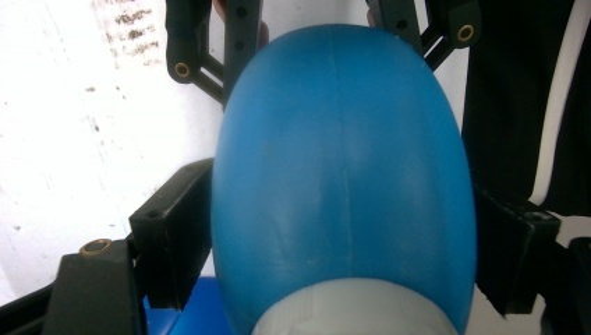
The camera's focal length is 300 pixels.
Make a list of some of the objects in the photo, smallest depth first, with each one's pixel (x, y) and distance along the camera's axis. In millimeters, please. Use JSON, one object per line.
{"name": "blue plastic object", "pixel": [340, 152], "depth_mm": 81}
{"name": "blue plastic object", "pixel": [204, 313], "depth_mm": 253}
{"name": "white cable", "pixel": [574, 35], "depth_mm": 269}
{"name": "black fabric", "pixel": [513, 62], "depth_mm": 289}

